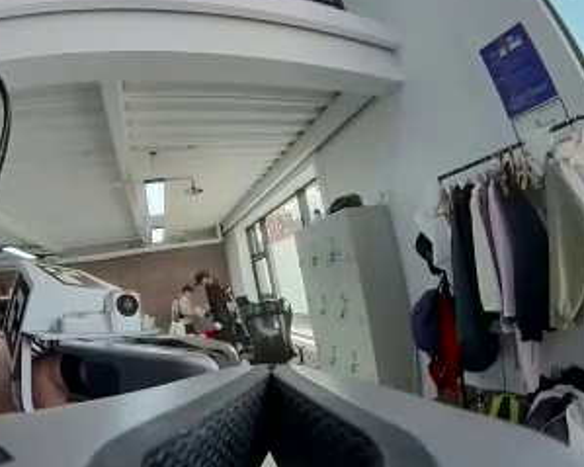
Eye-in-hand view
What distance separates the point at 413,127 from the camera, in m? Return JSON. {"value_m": 1.97}
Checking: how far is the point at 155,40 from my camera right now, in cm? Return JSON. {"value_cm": 125}
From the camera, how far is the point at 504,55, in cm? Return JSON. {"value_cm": 128}
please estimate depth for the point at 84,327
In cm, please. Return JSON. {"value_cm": 17}
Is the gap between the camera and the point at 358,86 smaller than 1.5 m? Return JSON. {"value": false}
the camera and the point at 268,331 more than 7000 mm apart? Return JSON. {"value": false}
